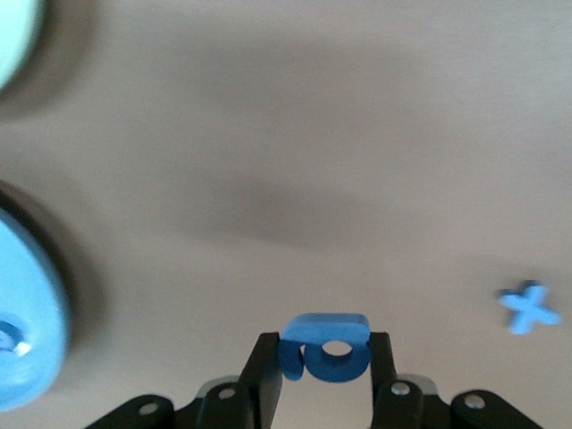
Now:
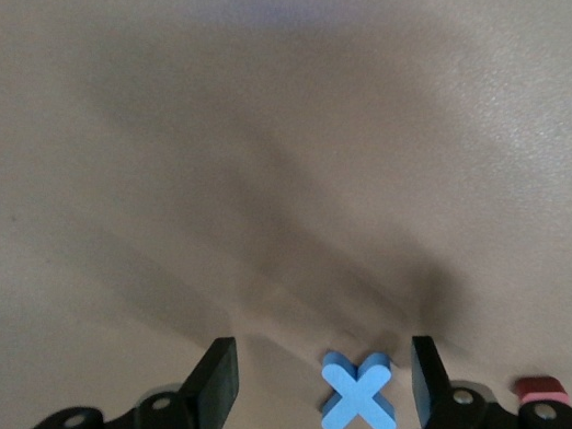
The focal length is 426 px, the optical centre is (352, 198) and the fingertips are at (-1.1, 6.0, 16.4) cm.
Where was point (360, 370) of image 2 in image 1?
[525, 293]
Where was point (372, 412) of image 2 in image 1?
[543, 314]
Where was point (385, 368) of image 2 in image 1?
[538, 286]
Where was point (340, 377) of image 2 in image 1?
[513, 301]
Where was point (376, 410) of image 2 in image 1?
[545, 313]
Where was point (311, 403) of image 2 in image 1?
[499, 323]
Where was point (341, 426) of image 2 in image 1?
[528, 328]
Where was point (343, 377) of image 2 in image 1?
[515, 300]
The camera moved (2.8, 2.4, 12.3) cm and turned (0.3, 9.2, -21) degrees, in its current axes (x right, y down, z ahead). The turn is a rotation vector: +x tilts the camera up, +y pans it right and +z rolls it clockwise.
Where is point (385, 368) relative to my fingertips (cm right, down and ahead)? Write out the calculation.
Same point in image 1: (538, 286)
Lens distortion: small
With the camera's turn undone = (538, 286) rotated by (-0.3, -9.2, 21) degrees = (422, 330)
Parallax in y = 330 - 368 = -38 px
Pixels from centre = 330 - 198 = 132 px
Depth = (focal length · move down - pixels from centre · move ahead) / parallax = (426 · 2.4 - 132 · 12.3) / (-38) = (1022.4 - 1623.6) / (-38) = -601.2 / (-38) = 15.8 cm
Right of the camera = (x - centre x) · depth / focal length = (385 - 352) · 15.8 / 426 = 1.2 cm
Down from the camera = (y - centre y) · depth / focal length = (368 - 198) · 15.8 / 426 = 6.3 cm
Offset = (right, down, depth) - fingertips = (1.2, 6.3, 15.8) - (-1.1, 6.0, 16.4) = (2.3, 0.3, -0.6) cm
Between the fingers? maybe
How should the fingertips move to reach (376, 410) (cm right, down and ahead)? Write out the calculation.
Same point in image 1: (545, 313)
Lens distortion: small
With the camera's turn undone = (545, 313) rotated by (-0.3, -9.2, 21) degrees = (419, 356)
Parallax in y = 356 - 410 = -54 px
Pixels from centre = 356 - 198 = 158 px
Depth = (focal length · move down - pixels from centre · move ahead) / parallax = (426 · 2.4 - 158 · 12.3) / (-54) = (1022.4 - 1943.4) / (-54) = -921 / (-54) = 17.1 cm
Right of the camera = (x - centre x) · depth / focal length = (376 - 352) · 17.1 / 426 = 1.0 cm
Down from the camera = (y - centre y) · depth / focal length = (410 - 198) · 17.1 / 426 = 8.5 cm
Offset = (right, down, depth) - fingertips = (1.0, 8.5, 17.1) - (-1.1, 6.0, 16.4) = (2.1, 2.5, 0.7) cm
Between the fingers? no
